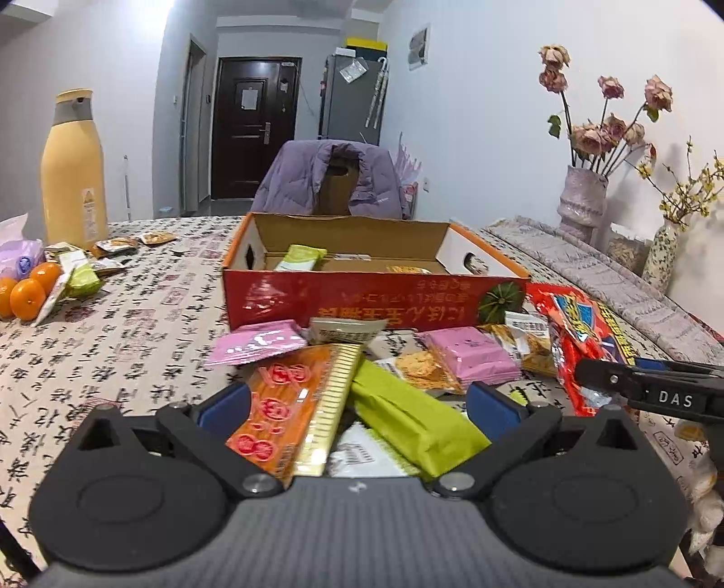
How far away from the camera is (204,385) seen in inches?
9.60

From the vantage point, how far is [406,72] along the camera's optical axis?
7.197ft

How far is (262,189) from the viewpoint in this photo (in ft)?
4.113

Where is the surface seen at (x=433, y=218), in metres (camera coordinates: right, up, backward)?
(0.436, 0.493, -1.927)

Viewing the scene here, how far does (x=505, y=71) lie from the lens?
1.122 metres

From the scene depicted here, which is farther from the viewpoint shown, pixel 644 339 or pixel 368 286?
pixel 644 339

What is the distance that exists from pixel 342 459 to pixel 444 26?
2.325 m

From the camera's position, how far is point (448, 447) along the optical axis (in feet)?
0.554

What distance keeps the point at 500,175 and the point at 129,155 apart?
263.8 centimetres

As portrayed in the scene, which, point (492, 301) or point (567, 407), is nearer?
point (567, 407)

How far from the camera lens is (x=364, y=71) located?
8.503 feet

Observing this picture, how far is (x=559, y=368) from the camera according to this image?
21.7cm

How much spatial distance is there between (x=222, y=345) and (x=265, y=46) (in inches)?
193.80

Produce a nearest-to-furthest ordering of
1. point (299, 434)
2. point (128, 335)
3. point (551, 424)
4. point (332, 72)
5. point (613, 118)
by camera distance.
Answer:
point (551, 424) < point (299, 434) < point (128, 335) < point (613, 118) < point (332, 72)

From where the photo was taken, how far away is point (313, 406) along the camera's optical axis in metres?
0.199

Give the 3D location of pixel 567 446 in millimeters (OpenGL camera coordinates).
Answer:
(60, -42, -77)

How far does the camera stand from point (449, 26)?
147.7 cm

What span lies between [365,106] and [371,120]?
0.151 metres

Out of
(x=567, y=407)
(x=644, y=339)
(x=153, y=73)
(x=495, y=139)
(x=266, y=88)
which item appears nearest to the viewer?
(x=567, y=407)

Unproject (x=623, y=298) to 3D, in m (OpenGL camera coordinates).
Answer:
(0.511, 0.006, -0.508)

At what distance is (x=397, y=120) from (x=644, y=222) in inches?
89.19

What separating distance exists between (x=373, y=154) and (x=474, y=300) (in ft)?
3.534

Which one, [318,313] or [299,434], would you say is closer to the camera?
[299,434]
